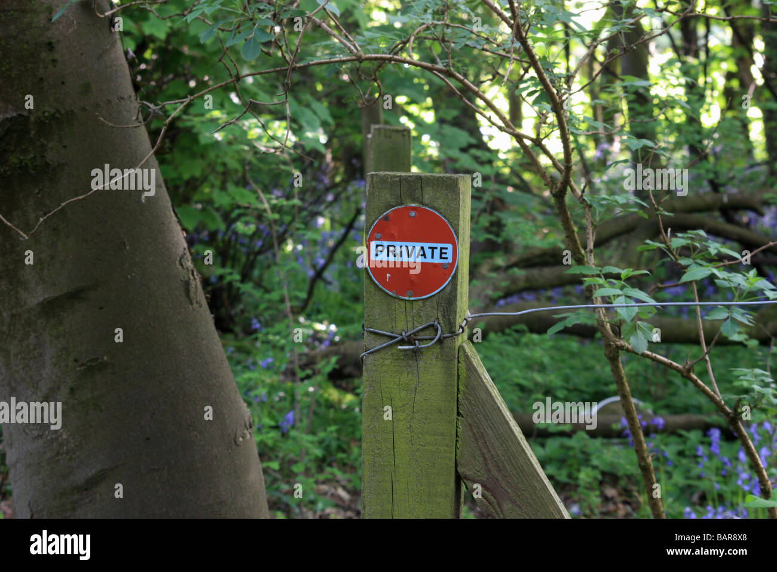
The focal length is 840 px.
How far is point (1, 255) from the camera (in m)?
1.12
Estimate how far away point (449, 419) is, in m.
0.92
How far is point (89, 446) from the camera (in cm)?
114.4
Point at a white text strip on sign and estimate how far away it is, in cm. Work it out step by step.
Pixel: (411, 251)
Endpoints: (370, 250), (452, 253)
Size in pixels = √((452 - 370)² + (253 - 250)²) = 82 px
Physical size ≈ 8.9 cm
Depth = focal length · physical size / size in pixels = 840 · 8.9 / 82 = 91.2 cm
